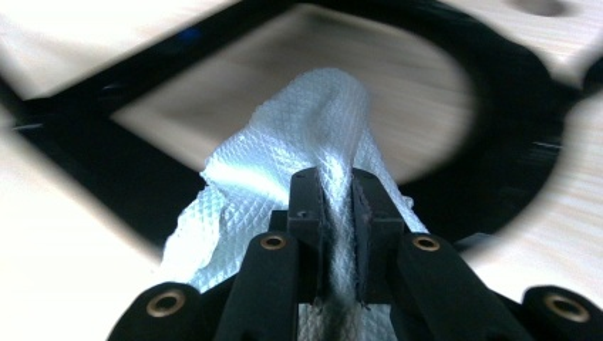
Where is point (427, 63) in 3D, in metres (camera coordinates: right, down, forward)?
(0.085, -0.072, 0.207)

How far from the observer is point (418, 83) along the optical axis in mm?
194

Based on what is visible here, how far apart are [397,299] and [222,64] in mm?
190

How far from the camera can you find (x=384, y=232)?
7.1cm

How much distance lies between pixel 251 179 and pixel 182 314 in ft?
0.203

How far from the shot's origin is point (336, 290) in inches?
3.14

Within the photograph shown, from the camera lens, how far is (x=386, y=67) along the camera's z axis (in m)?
0.205

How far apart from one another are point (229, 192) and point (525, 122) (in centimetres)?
16.4

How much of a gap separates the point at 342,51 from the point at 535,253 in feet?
0.540

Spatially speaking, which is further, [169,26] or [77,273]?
[169,26]

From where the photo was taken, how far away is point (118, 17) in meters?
0.259

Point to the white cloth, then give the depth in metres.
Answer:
(285, 164), 0.111 metres

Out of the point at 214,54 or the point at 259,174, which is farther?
the point at 214,54

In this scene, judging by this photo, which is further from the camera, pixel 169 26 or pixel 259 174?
pixel 169 26

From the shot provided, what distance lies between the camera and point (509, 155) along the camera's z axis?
154 mm

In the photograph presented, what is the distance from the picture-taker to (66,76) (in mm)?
206

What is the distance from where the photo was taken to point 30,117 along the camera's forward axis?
178 millimetres

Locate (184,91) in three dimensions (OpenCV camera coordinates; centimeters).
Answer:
(-7.3, -4.9, 19.2)
